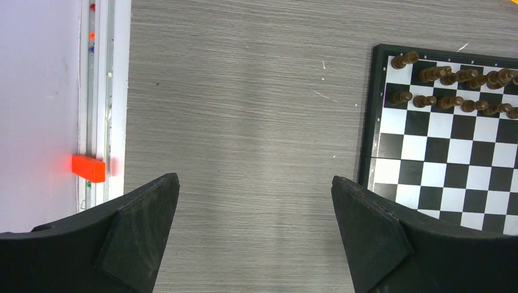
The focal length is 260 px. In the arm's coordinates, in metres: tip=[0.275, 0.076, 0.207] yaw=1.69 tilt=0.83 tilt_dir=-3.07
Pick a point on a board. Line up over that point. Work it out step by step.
Board: pixel (439, 162)
Going straight down, the gripper lands at: (248, 155)
Error right in the image ≈ 0.249 m
Error up in the image ≈ -0.009 m
Image right, in the arm's axes = (cos(yaw), sin(yaw)) = (cos(1.69), sin(1.69)) = (-0.119, 0.993)
Image up, in the arm's axes = (-sin(yaw), cos(yaw)) = (-0.993, -0.119)
Move = error right × image right + error up × image up = 0.249 × (-0.119, 0.993) + (-0.009) × (-0.993, -0.119) = (-0.021, 0.248) m
Target = tip + move = (0.275, 0.076) + (-0.021, 0.248) = (0.254, 0.324) m
Length of the move = √((-0.021)² + 0.248²) = 0.249 m
Already lined up (within 0.02 m)? 0.249 ≥ 0.02, so no
